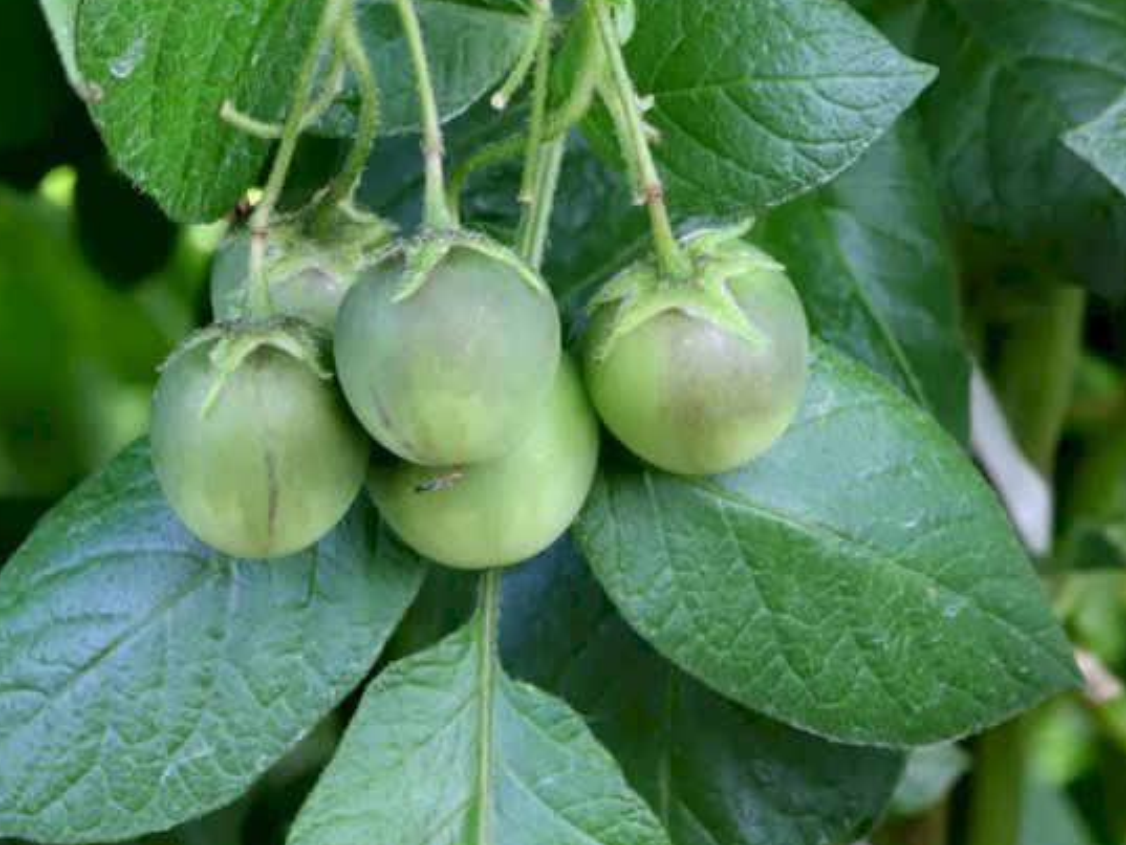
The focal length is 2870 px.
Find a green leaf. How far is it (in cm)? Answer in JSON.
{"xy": [835, 575], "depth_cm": 29.2}
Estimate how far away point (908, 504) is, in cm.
29.4
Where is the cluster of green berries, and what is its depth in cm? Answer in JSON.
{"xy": [460, 386], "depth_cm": 26.2}
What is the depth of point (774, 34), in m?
0.290
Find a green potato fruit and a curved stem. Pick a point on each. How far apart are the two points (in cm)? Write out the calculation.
Green potato fruit: pixel (701, 363), depth ≈ 27.4 cm
Curved stem: pixel (604, 24), depth ≈ 27.6 cm
Gap across the image ≈ 3.4 cm
Depth gap = 27.6 - 27.4 = 0.2 cm
Straight-line distance = √(gap across the image² + depth gap²) = √(3.4² + 0.2²) = 3.4 cm
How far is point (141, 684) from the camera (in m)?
0.294
